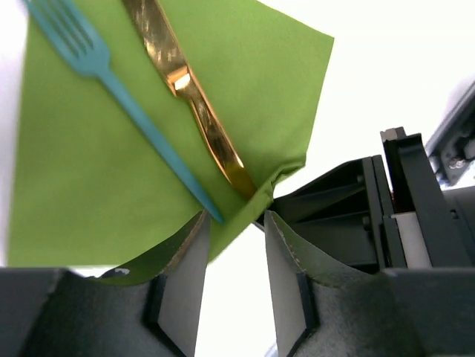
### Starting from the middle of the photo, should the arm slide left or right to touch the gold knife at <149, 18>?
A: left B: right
A: left

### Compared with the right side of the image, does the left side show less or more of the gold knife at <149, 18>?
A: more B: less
A: more

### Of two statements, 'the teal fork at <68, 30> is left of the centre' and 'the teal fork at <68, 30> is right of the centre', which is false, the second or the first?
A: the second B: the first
A: the second

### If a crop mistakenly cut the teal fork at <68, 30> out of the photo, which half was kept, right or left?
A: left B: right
B: right

